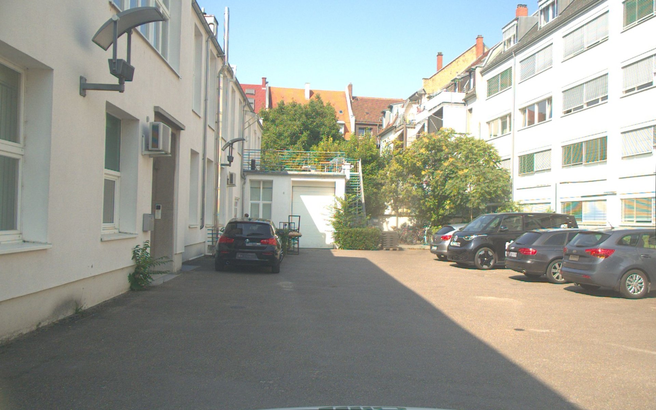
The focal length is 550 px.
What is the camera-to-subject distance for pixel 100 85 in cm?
848

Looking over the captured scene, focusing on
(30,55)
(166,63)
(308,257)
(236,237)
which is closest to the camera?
(30,55)

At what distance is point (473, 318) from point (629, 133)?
21745 mm

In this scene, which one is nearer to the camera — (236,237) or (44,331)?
(44,331)

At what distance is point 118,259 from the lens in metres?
9.45

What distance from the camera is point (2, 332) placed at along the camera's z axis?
5919 mm

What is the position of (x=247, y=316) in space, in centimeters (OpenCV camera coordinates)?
(-129, 164, 829)

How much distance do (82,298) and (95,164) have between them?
6.31 ft

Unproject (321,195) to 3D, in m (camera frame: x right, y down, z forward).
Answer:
(-0.68, -0.32, 31.47)

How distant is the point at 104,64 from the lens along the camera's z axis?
8627 mm

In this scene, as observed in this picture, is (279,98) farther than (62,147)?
Yes

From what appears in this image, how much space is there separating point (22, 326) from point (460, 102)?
141 feet

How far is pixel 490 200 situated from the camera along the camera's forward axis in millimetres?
39540

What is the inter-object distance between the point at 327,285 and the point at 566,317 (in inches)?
225

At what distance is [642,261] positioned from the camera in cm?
1182

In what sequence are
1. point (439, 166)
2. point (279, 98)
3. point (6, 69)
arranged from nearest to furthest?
point (6, 69) → point (439, 166) → point (279, 98)

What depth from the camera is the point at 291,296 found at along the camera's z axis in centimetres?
1067

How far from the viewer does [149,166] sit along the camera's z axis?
11.1 meters

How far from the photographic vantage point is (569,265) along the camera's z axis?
1293 cm

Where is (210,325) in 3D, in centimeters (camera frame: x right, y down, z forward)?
(-167, 160, 749)

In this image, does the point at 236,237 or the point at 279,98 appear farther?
the point at 279,98

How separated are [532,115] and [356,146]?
1295 centimetres

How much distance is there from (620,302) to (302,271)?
7951 mm
